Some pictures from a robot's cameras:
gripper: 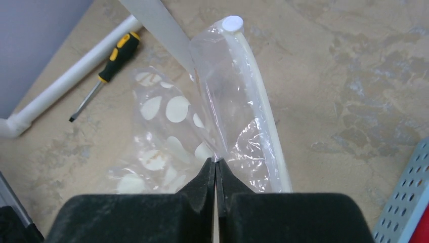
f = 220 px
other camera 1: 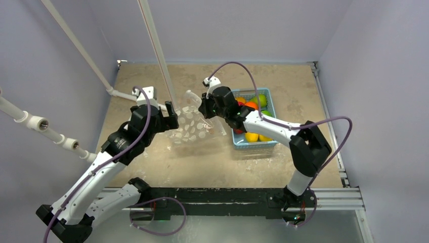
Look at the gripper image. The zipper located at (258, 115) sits 14.8 cm from the camera.
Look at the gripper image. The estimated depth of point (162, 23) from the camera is 19.2 cm.
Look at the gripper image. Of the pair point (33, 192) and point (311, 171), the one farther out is point (33, 192).
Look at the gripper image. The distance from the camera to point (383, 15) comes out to 28.8 cm.
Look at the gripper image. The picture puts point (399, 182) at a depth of 23.4 cm.
